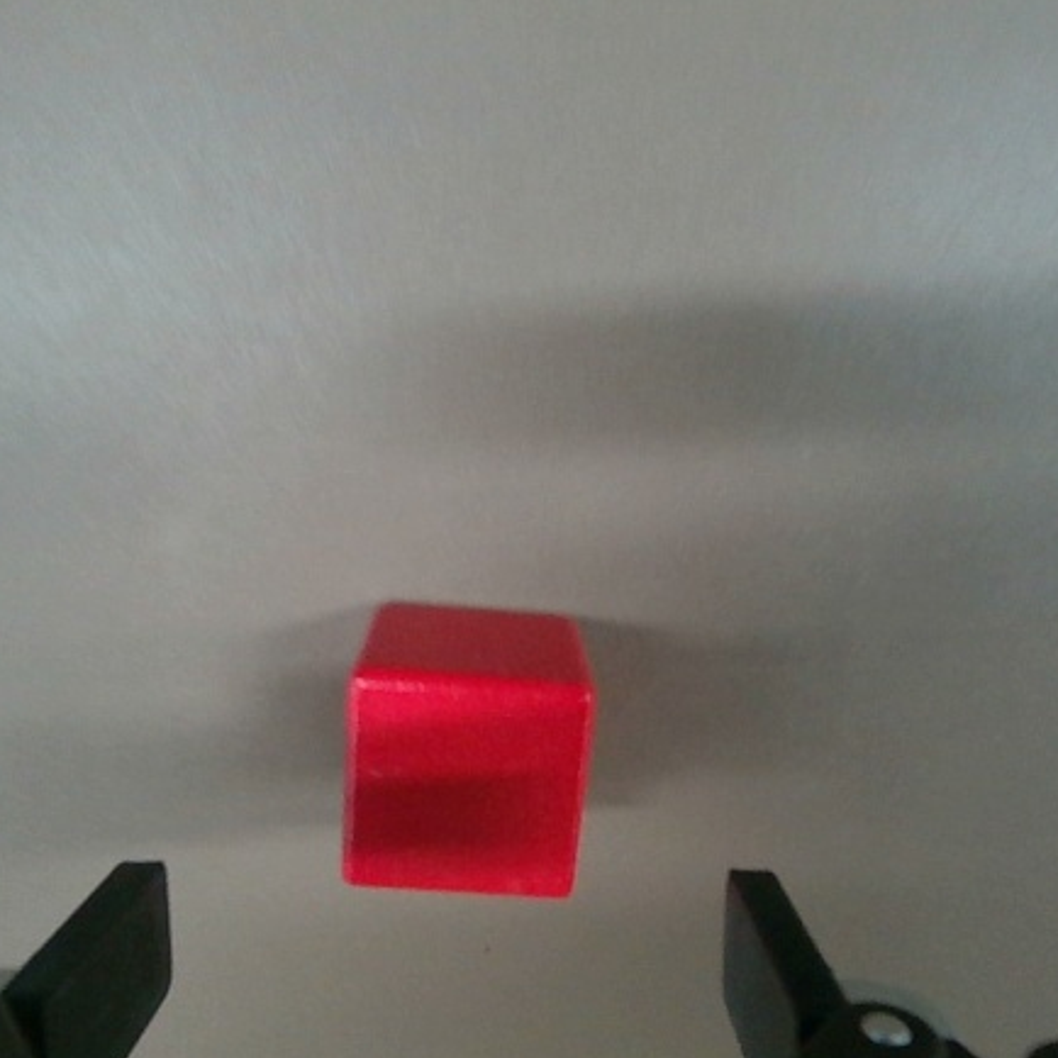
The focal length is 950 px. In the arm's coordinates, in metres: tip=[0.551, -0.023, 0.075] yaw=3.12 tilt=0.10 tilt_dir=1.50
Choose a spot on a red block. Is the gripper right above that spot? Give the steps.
Red block: pixel (469, 700)
Spot straight below the gripper: (460, 827)
Offset right in the picture ~ 0.002 m
Offset up in the picture ~ 0.029 m
Picture right, in the arm's axes = (cos(yaw), sin(yaw)) = (cos(3.12), sin(3.12)) = (-1.000, 0.022)
Picture up, in the arm's axes = (-sin(yaw), cos(yaw)) = (-0.022, -1.000)
Move = offset right * picture right + offset up * picture up = 0.002 * (-1.000, 0.022) + 0.029 * (-0.022, -1.000) = (-0.003, -0.029) m
New position = tip + move = (0.551, -0.023) + (-0.003, -0.029) = (0.548, -0.052) m
Length of the move = sqrt((-0.003)**2 + (-0.029)**2) = 0.029 m
Lined up (within 0.02 m)? 0.029 >= 0.02, so no
